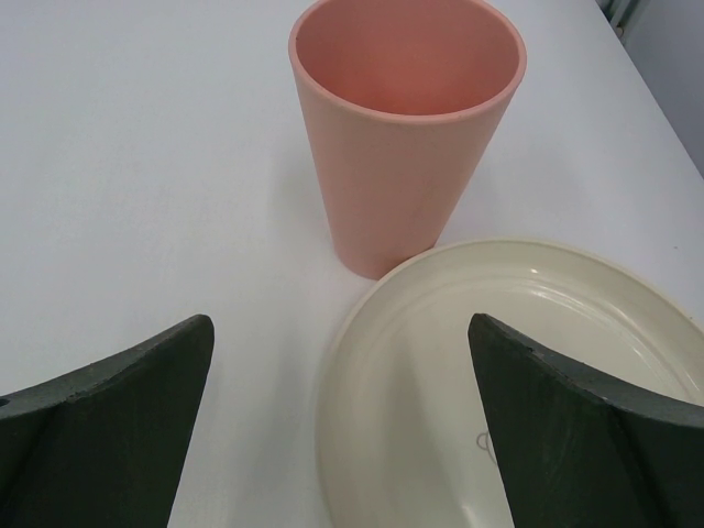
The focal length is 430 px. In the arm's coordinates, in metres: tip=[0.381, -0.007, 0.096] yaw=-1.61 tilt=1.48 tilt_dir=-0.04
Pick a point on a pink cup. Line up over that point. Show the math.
Pink cup: pixel (407, 83)
Going straight down, the gripper lands at: (343, 399)
Offset right in the picture ≈ 0.031 m
Offset up in the picture ≈ 0.127 m
Picture right, in the arm's axes = (cos(yaw), sin(yaw)) = (cos(-1.61), sin(-1.61)) = (-0.039, -0.999)
Picture up, in the arm's axes = (-sin(yaw), cos(yaw)) = (0.999, -0.039)
Move = offset right × picture right + offset up × picture up = 0.031 × (-0.039, -0.999) + 0.127 × (0.999, -0.039) = (0.126, -0.036) m
Goal = tip + move = (0.381, -0.007) + (0.126, -0.036) = (0.507, -0.043) m
Distance to move = √(0.126² + (-0.036)²) = 0.131 m
Lined up to begin with (within 0.02 m)? 0.131 ≥ 0.02, so no
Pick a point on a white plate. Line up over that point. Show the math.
White plate: pixel (404, 457)
Going straight down, the gripper lands at: (343, 399)
Offset right in the picture ≈ 0.029 m
Offset up in the picture ≈ -0.027 m
Picture right, in the arm's axes = (cos(yaw), sin(yaw)) = (cos(-1.61), sin(-1.61)) = (-0.039, -0.999)
Picture up, in the arm's axes = (-sin(yaw), cos(yaw)) = (0.999, -0.039)
Move = offset right × picture right + offset up × picture up = 0.029 × (-0.039, -0.999) + (-0.027) × (0.999, -0.039) = (-0.028, -0.028) m
Goal = tip + move = (0.381, -0.007) + (-0.028, -0.028) = (0.353, -0.035) m
Distance to move = √((-0.028)² + (-0.028)²) = 0.040 m
Lined up to begin with (within 0.02 m)? 0.040 ≥ 0.02, so no
